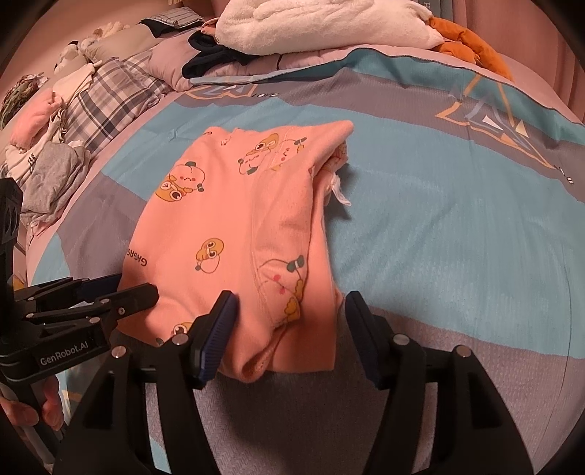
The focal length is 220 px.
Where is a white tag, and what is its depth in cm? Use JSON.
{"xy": [336, 183], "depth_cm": 14.2}
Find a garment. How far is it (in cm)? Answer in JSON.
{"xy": [234, 216], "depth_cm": 15.3}
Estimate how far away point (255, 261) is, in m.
0.111
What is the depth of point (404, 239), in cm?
14.6
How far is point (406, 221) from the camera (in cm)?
15.5
